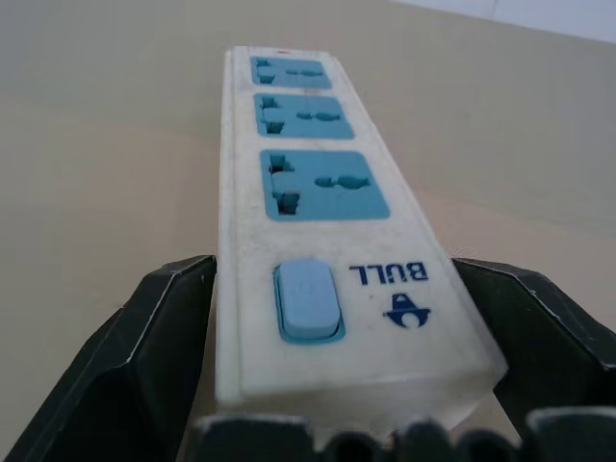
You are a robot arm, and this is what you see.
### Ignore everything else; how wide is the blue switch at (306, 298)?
A gripper closing on the blue switch at (306, 298) needs an opening of about 12 millimeters.

